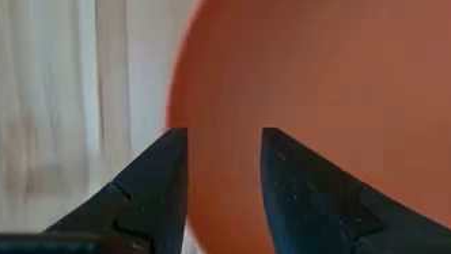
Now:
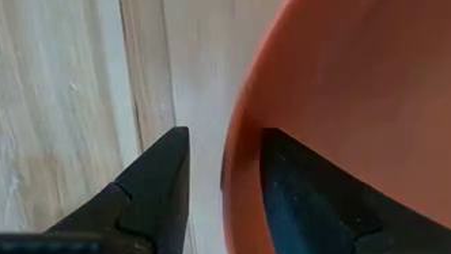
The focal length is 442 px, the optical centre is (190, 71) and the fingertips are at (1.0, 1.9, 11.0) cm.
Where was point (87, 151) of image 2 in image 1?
[58, 112]
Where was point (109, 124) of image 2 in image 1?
[77, 88]
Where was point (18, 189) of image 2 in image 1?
out of view
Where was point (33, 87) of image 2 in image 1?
[21, 61]
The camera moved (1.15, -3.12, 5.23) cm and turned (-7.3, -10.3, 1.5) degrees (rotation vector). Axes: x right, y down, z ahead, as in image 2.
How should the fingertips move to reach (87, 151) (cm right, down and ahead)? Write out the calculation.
Match in image 1: (58, 112)
Lens distortion: small
Without the rotation = (58, 112) rotated by (7.3, 10.3, -1.5) degrees = (142, 57)
Disparity in y = 57 - 151 = -94 px
Pixels from centre = 57 - 71 = -14 px
Depth = (focal length * move down - pixels from centre * move ahead) / disparity = (442 * (-3.12) - (-14) * 5.23) / (-94) = (-1379.04 - (-73.22)) / (-94) = -1305.82 / (-94) = 13.9 cm
Right of the camera = (x - centre x) * depth / focal length = (87 - 190) * 13.9 / 442 = -3.2 cm
Down from the camera = (y - centre y) * depth / focal length = (151 - 71) * 13.9 / 442 = 2.5 cm
Offset = (right, down, depth) - fingertips = (-3.2, 2.5, 13.9) - (1.0, 1.9, 11.0) = (-4.2, 0.6, 2.9) cm
Is that point where the fingertips would close? no
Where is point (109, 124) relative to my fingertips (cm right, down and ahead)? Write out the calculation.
Match in image 1: (77, 88)
Lens distortion: small
Without the rotation = (77, 88) rotated by (7.3, 10.3, -1.5) degrees = (158, 34)
Disparity in y = 34 - 124 = -90 px
Pixels from centre = 34 - 71 = -37 px
Depth = (focal length * move down - pixels from centre * move ahead) / disparity = (442 * (-3.12) - (-37) * 5.23) / (-90) = (-1379.04 - (-193.51)) / (-90) = -1185.53 / (-90) = 13.2 cm
Right of the camera = (x - centre x) * depth / focal length = (109 - 190) * 13.2 / 442 = -2.4 cm
Down from the camera = (y - centre y) * depth / focal length = (124 - 71) * 13.2 / 442 = 1.6 cm
Offset = (right, down, depth) - fingertips = (-2.4, 1.6, 13.2) - (1.0, 1.9, 11.0) = (-3.4, -0.3, 2.2) cm
Is that point where the fingertips would close? no
